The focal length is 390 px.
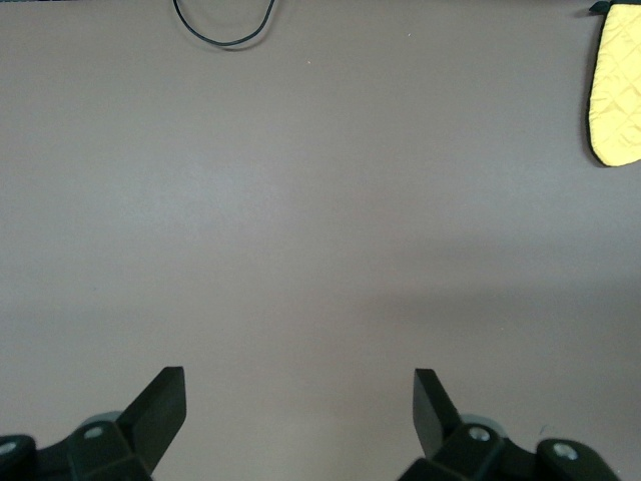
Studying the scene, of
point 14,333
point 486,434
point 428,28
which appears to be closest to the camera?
point 486,434

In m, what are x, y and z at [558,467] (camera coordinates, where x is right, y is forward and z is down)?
(0.055, 0.091, 0.053)

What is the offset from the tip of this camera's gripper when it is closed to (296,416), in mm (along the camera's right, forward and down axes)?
(-32, 454, 212)

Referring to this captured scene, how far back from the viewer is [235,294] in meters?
0.61

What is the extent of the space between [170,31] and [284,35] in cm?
17.4

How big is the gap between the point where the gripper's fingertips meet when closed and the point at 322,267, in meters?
0.44

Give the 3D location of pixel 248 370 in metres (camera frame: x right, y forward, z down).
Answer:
(-0.119, 0.615, 0.199)

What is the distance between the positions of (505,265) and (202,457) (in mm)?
572

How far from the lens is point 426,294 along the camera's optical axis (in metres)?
0.60

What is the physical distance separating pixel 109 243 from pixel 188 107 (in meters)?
0.24

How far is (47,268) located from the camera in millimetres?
611

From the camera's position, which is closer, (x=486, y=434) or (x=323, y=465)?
(x=486, y=434)

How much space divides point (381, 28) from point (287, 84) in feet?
0.53

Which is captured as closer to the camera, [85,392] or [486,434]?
[486,434]

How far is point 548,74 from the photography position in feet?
1.90

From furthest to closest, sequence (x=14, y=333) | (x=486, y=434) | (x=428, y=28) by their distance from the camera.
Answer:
1. (x=14, y=333)
2. (x=428, y=28)
3. (x=486, y=434)

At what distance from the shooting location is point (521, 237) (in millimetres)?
593

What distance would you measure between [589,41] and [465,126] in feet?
0.72

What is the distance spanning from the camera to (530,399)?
610 millimetres

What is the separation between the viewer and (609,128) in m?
0.57

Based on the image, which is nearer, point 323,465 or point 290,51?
point 290,51

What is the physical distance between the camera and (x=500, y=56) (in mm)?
577

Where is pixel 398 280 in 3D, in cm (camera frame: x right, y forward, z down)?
(11.5, 60.0, 5.4)

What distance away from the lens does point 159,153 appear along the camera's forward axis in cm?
59.6

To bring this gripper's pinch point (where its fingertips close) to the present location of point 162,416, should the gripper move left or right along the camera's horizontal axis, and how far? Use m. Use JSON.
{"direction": "left", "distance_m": 0.044}

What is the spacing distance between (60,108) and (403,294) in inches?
23.72

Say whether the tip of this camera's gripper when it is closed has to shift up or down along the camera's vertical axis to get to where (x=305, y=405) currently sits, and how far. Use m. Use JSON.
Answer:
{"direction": "down", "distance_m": 0.194}
